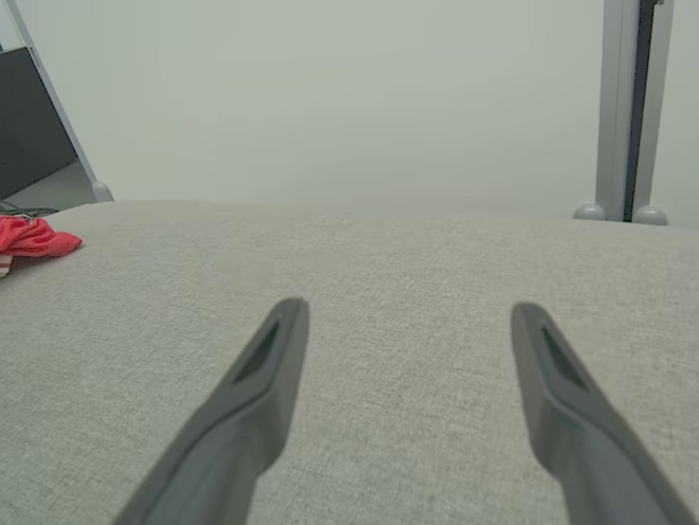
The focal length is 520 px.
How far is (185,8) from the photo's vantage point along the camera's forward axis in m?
0.78

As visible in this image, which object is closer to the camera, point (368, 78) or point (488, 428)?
point (488, 428)

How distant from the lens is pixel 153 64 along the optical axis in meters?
0.87

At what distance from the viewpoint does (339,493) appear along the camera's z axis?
7.62 inches

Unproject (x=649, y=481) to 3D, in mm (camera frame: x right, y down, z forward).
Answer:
(39, 28, 61)

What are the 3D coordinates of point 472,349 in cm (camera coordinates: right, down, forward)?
(5.9, 4.2, 24.4)

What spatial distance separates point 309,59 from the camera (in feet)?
2.36

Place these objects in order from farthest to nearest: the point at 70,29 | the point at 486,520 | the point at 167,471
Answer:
the point at 70,29 → the point at 486,520 → the point at 167,471

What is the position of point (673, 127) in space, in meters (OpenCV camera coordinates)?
(0.351, -0.149, 0.529)

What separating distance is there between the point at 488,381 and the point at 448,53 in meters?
0.50

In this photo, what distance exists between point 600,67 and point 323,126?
1.246ft

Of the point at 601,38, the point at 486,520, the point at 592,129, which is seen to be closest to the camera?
the point at 486,520

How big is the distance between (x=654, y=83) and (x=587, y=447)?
57.8 cm

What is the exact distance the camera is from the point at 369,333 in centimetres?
27.4

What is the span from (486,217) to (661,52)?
30.4 centimetres

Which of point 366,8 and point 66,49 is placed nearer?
point 366,8

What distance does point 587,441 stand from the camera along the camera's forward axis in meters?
0.07

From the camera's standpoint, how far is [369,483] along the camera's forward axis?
19.4 cm

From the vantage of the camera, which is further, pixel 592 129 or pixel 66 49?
pixel 66 49

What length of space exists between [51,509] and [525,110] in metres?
0.58

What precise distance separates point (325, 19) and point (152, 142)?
1.448ft

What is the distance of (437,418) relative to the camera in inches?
8.38

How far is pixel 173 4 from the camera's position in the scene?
2.597 ft
